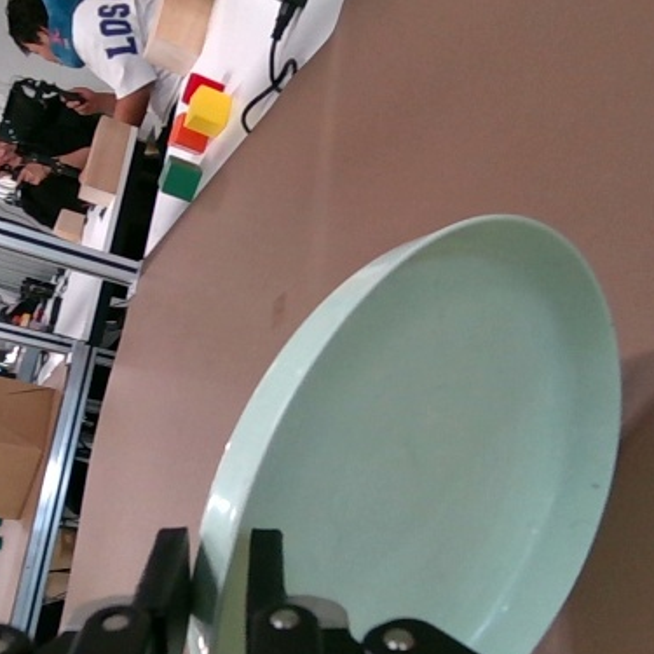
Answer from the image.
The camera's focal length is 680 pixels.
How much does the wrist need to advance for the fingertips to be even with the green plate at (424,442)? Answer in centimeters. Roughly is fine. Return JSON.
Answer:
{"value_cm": 4}
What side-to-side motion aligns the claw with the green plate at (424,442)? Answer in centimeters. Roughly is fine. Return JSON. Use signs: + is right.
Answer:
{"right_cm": 6}
